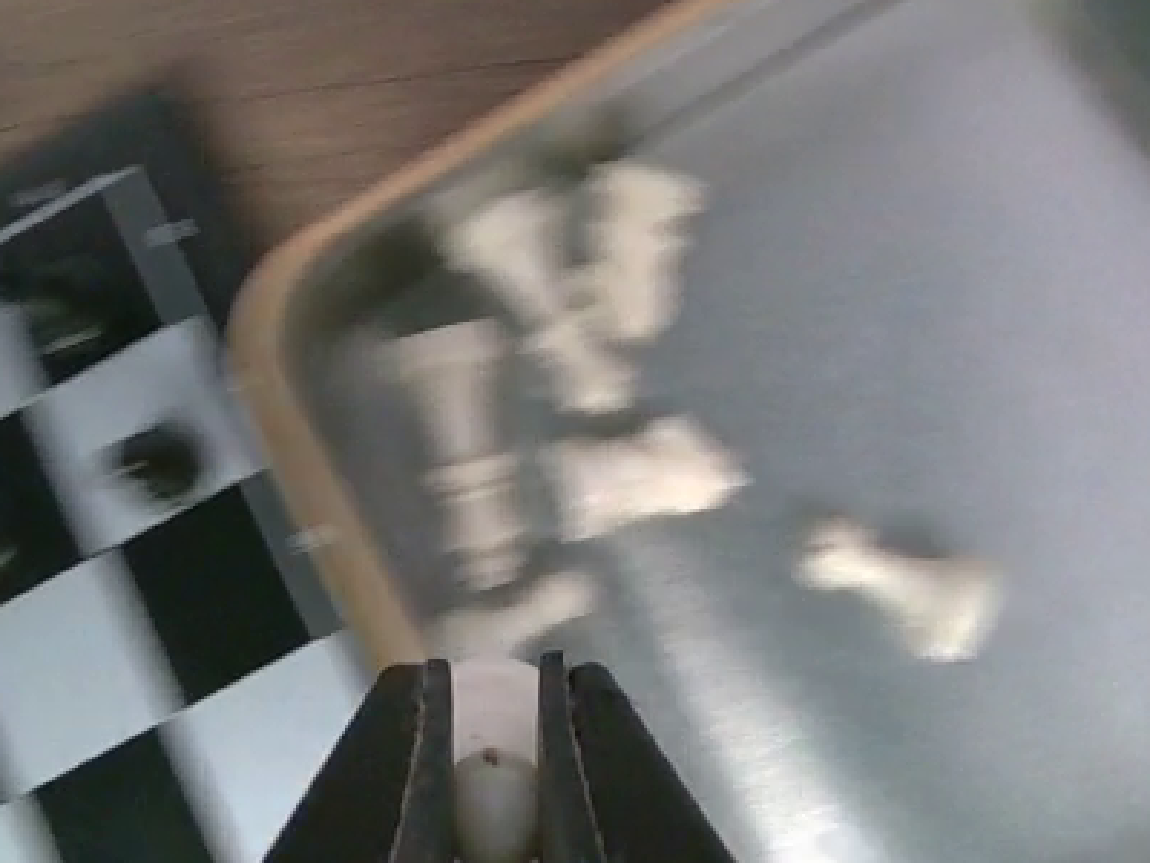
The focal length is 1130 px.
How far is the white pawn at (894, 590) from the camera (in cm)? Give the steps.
Real size ~ 3.4 cm
Opposite edges: (801, 563), (994, 621)
Size in the image = sqrt((994 - 801)**2 + (621 - 563)**2) = 202 px
Depth = focal length * real size / size in the image = 1130 * 3.4 / 202 = 19.0 cm
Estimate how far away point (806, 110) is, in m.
0.21
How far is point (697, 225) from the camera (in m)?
0.21
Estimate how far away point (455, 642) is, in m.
0.19
